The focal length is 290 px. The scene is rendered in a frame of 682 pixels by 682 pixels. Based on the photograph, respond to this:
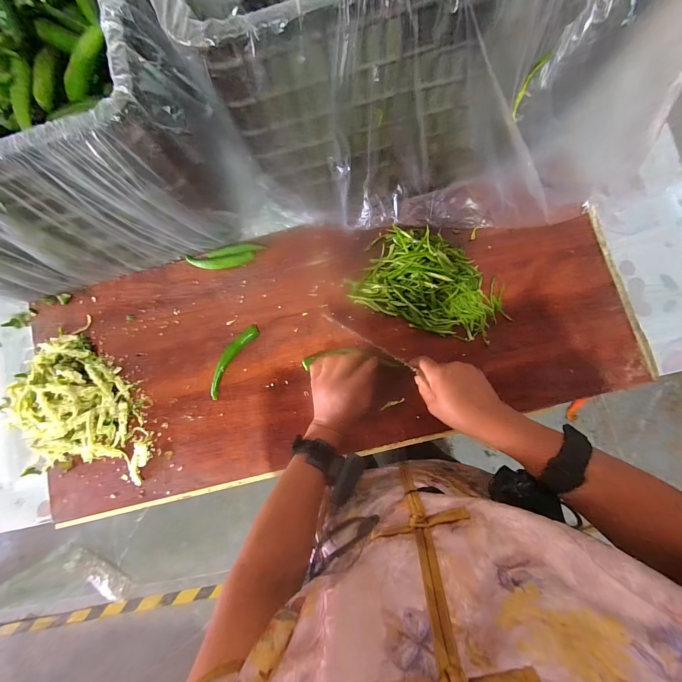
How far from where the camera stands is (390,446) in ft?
1.51

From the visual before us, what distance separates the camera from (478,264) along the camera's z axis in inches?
18.74

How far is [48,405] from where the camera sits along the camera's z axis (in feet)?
1.49

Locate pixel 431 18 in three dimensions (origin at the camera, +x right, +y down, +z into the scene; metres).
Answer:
(0.082, -0.292, 0.261)

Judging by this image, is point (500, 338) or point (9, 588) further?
point (9, 588)

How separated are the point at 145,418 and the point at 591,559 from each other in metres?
0.58

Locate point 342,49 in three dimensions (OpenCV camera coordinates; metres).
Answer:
(0.001, -0.266, 0.263)

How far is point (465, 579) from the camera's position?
0.20 m

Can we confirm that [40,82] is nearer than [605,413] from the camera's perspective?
Yes

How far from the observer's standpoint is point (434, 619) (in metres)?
0.19

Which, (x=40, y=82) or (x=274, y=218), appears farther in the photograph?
(x=274, y=218)

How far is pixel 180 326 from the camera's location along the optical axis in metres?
0.49

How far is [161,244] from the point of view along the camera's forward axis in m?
0.45

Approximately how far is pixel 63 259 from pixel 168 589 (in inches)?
52.65

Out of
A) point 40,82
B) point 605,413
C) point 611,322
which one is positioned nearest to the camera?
point 40,82

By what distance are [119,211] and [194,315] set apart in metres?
0.19

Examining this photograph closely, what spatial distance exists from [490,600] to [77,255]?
60.8cm

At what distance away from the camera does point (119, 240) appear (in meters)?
0.41

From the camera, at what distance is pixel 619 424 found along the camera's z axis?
1076 millimetres

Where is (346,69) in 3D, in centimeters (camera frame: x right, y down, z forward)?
(0.5, -26.1, 27.8)

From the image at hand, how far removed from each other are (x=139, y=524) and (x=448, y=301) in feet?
4.54

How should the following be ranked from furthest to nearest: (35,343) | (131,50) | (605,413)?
(605,413) > (35,343) > (131,50)

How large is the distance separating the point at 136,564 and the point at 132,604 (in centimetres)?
14.4
